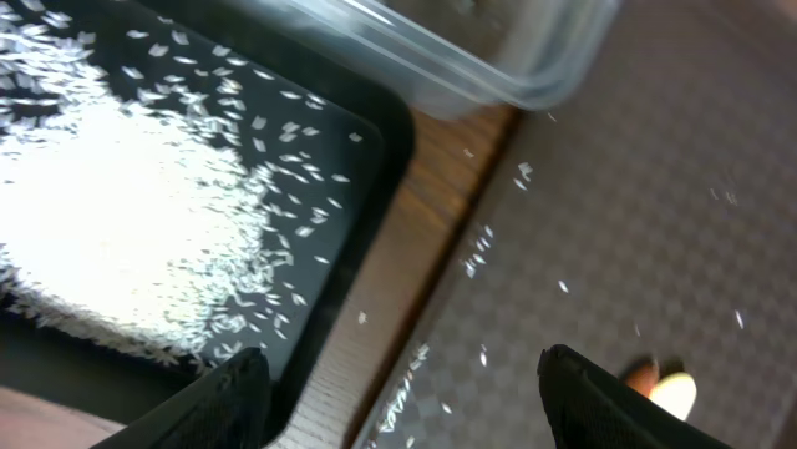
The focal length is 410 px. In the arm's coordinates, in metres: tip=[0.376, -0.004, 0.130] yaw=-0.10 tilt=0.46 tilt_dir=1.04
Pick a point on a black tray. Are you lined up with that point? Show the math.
Black tray: at (79, 374)
Spot straight below the gripper: (355, 285)
Error right in the image ≈ -0.129 m
Error up in the image ≈ -0.042 m
Image right, in the arm's axes = (cos(yaw), sin(yaw)) = (cos(-0.10), sin(-0.10)) = (0.995, -0.100)
Image up, in the arm's axes = (-sin(yaw), cos(yaw)) = (0.100, 0.995)
Move = error right × image right + error up × image up = -0.129 × (0.995, -0.100) + (-0.042) × (0.100, 0.995) = (-0.133, -0.029) m
Target = tip + move = (0.376, -0.004) + (-0.133, -0.029) = (0.243, -0.033) m
Distance to move = √((-0.133)² + (-0.029)²) = 0.136 m
Lined up (within 0.02 m)? 0.136 ≥ 0.02, so no
